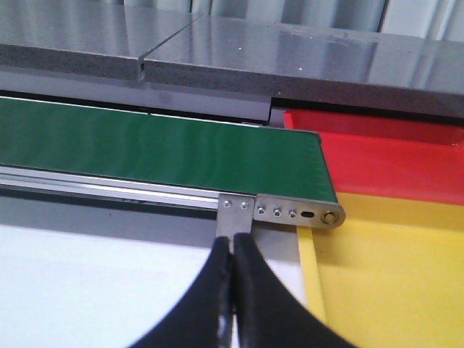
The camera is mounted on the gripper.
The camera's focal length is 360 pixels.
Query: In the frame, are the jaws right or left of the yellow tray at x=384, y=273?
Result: Left.
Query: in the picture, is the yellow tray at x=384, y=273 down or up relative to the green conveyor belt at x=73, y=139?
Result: Down.
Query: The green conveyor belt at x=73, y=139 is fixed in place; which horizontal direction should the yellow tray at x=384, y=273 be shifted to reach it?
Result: Left.
